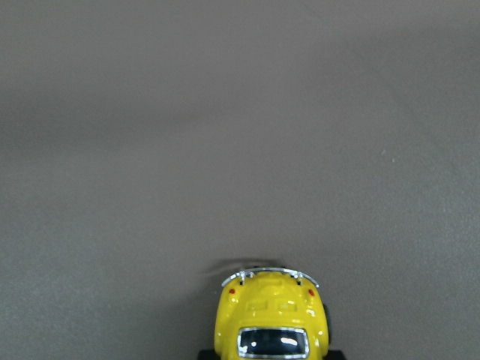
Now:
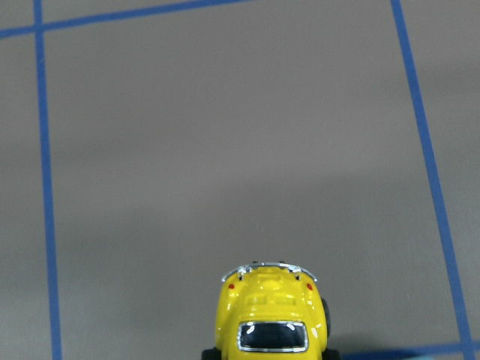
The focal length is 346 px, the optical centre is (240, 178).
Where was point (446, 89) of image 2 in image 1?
out of view
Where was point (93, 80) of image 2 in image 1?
out of view
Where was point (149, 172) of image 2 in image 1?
out of view
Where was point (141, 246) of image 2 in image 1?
[136, 134]
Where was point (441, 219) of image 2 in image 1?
out of view
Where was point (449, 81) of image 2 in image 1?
out of view
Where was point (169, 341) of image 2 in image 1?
[188, 324]
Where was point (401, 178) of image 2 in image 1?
out of view
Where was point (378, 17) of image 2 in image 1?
out of view
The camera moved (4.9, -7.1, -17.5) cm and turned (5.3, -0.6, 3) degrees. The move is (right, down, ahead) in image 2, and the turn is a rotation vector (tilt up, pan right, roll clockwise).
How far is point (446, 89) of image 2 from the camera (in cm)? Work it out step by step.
In image 1: out of view, so can't triangulate
Estimated depth ≈ 34.2 cm
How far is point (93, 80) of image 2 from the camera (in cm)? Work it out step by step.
In image 1: out of view, so can't triangulate
Estimated depth ≈ 37.2 cm
